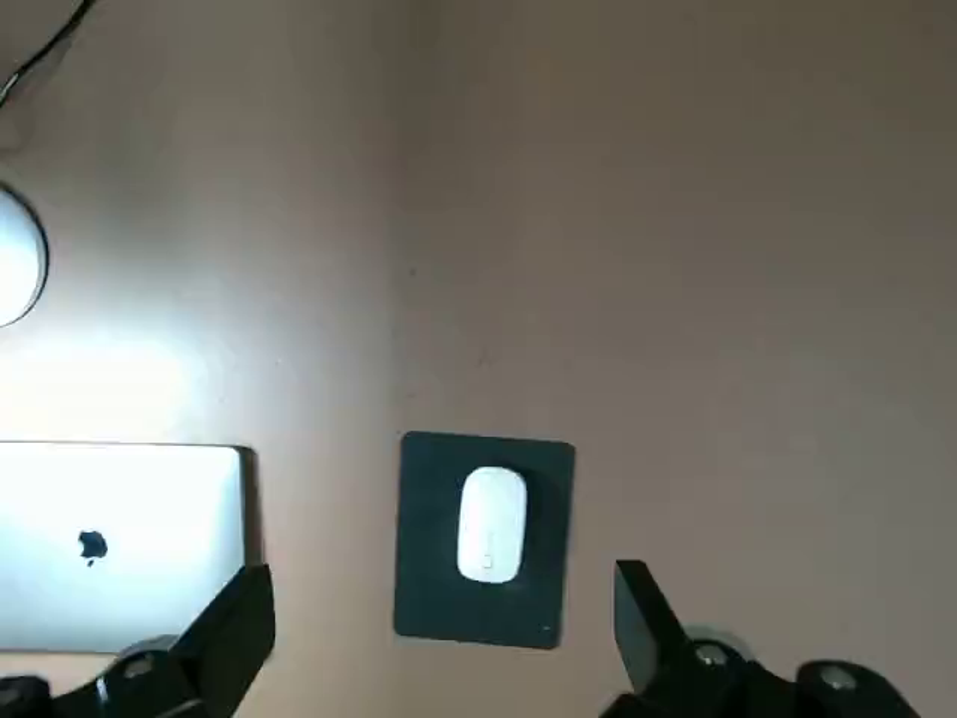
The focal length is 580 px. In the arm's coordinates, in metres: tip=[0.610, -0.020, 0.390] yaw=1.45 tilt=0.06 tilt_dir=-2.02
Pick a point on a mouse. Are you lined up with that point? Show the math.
Mouse: at (494, 509)
Going straight down, the gripper lands at: (498, 381)
Gap right in the image ≈ -0.003 m
Gap up in the image ≈ -0.115 m
Image right, in the arm's axes = (cos(yaw), sin(yaw)) = (cos(1.45), sin(1.45)) = (0.121, 0.993)
Image up, in the arm's axes = (-sin(yaw), cos(yaw)) = (-0.993, 0.121)
Move = gap right · image right + gap up · image up = -0.003 · (0.121, 0.993) + (-0.115) · (-0.993, 0.121) = (0.114, -0.017) m
Goal = tip + move = (0.610, -0.020) + (0.114, -0.017) = (0.724, -0.037) m
Distance to move = √(0.114² + (-0.017)²) = 0.115 m
Lined up (within 0.02 m)? 0.115 ≥ 0.02, so no
